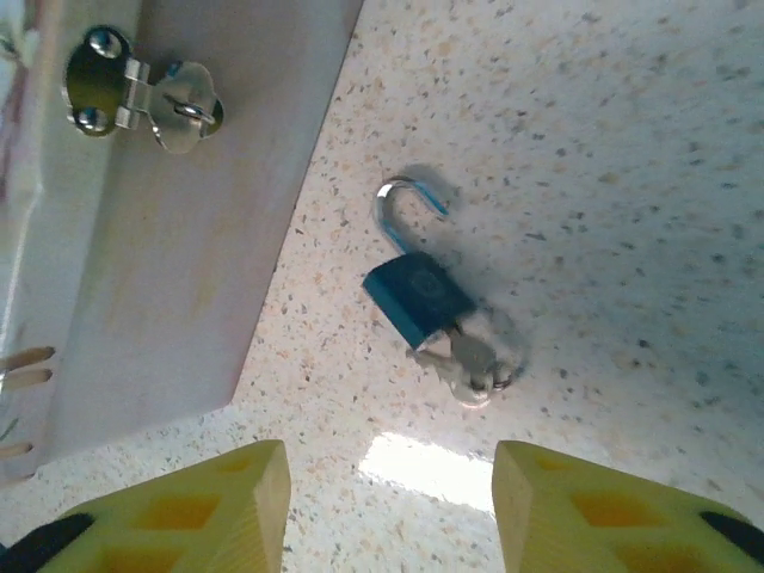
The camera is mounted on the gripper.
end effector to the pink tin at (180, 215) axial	2.4 inches
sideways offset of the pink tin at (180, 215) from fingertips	left: 2.4 inches
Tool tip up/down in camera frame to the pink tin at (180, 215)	up
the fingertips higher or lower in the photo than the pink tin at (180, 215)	lower
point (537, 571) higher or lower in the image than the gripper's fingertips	lower
